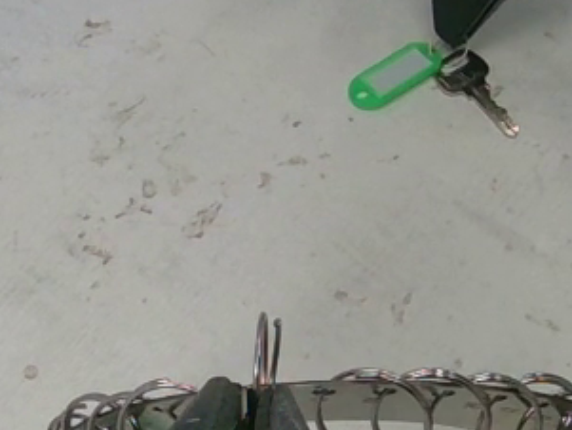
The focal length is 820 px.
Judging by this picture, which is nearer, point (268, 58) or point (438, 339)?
point (438, 339)

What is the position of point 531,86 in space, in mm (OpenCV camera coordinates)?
(113, -58, 388)

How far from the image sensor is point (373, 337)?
0.340 meters

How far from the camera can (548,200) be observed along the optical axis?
35.9 cm

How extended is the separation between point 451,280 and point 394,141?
0.243 ft

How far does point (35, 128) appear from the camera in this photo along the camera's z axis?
416 millimetres

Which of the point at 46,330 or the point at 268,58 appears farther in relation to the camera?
the point at 268,58

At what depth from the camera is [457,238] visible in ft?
1.168

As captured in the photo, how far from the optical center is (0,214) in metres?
0.395

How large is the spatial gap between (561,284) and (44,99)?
0.266m

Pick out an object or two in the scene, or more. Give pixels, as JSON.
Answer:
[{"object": "keyring", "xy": [428, 425]}]

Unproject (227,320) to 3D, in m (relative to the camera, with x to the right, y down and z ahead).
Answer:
(-0.025, 0.046, 0.353)

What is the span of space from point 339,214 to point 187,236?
69 mm

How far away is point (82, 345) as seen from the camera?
35.6 cm

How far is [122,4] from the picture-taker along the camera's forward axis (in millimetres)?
447

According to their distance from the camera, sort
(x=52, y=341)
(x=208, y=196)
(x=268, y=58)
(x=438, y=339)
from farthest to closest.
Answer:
(x=268, y=58), (x=208, y=196), (x=52, y=341), (x=438, y=339)

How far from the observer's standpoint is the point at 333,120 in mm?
394

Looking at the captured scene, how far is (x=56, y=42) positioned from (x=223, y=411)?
36.0 centimetres
